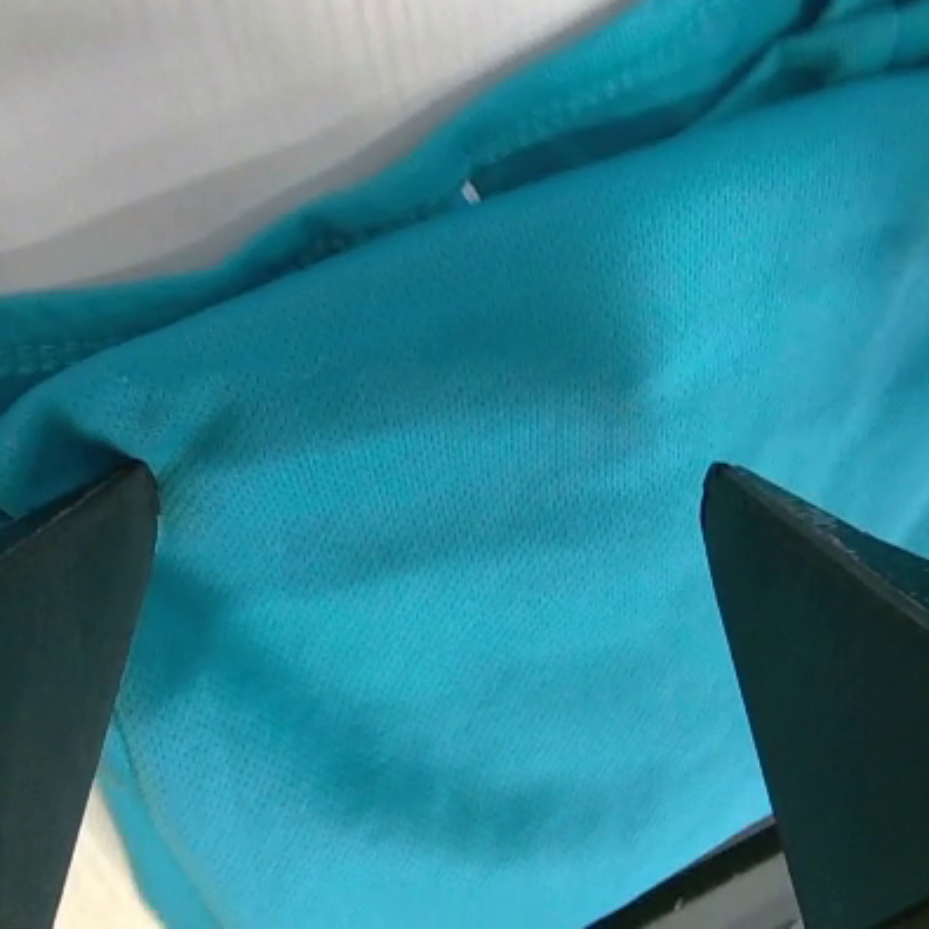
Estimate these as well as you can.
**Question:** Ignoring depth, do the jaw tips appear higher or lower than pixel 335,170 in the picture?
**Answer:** lower

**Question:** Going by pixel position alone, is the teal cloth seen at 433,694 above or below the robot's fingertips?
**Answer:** below

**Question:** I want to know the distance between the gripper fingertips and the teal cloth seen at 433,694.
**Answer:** 5.5 cm

